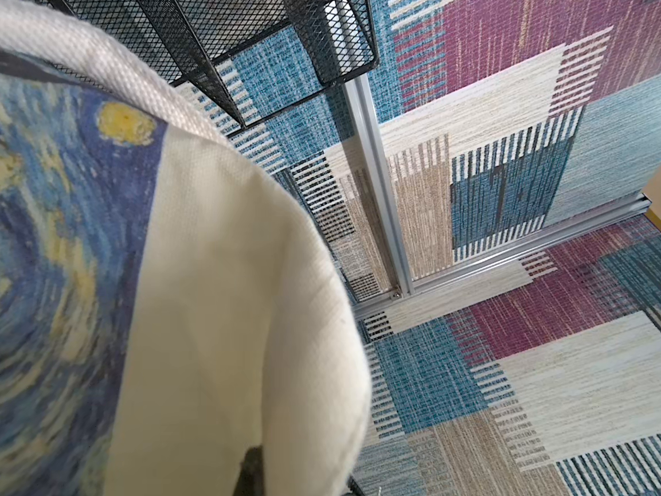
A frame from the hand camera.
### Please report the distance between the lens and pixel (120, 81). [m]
roughly 0.122 m

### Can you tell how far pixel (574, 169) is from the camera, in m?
roughly 0.838 m

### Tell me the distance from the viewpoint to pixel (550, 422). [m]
roughly 0.882 m

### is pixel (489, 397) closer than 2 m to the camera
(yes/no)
yes

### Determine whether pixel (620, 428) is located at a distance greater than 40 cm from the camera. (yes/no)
yes

